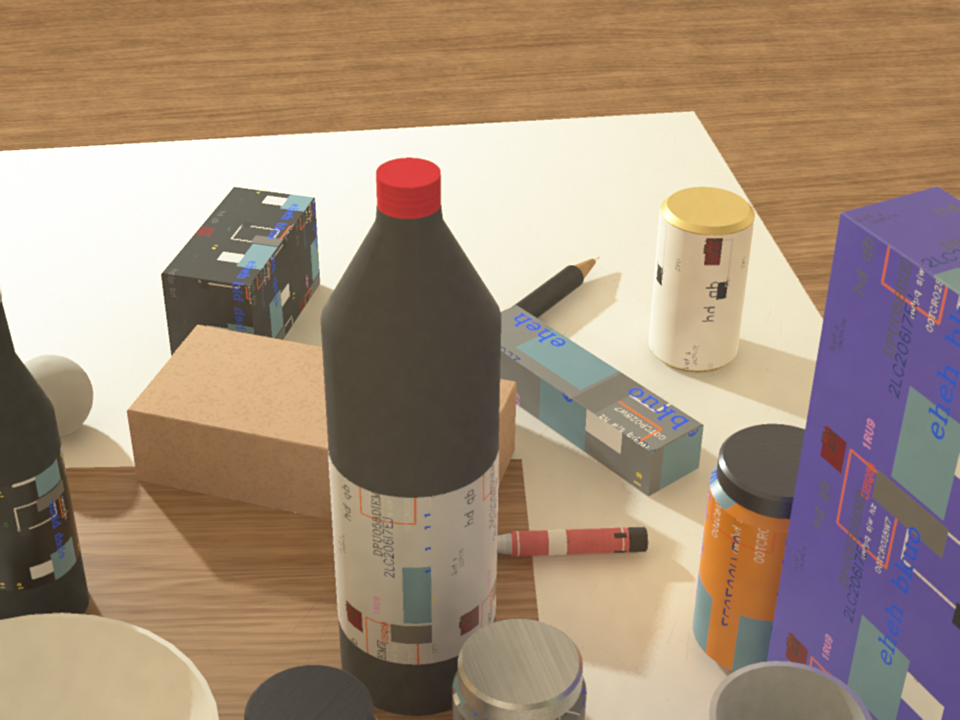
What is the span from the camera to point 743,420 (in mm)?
1057

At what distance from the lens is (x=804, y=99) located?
308.2cm

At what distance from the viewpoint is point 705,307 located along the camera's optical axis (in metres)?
1.068

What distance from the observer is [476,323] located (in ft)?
2.330

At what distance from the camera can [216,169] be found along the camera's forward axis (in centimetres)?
136.1

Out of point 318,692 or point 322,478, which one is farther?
point 322,478

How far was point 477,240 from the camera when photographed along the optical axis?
1.260 metres

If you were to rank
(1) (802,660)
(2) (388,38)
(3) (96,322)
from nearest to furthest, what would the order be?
1. (1) (802,660)
2. (3) (96,322)
3. (2) (388,38)

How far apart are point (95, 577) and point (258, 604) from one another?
4.10 inches

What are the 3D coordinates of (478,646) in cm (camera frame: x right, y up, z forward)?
(-0.1, -14.0, 73.9)

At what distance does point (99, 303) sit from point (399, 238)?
1.799 feet

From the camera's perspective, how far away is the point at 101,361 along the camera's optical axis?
110.9cm

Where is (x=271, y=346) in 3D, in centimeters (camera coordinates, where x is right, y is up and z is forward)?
(-14.1, 0.9, 102.2)

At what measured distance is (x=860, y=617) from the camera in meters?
0.729

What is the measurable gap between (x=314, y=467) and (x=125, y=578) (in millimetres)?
132

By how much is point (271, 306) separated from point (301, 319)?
63mm

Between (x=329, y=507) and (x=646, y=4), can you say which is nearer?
(x=329, y=507)
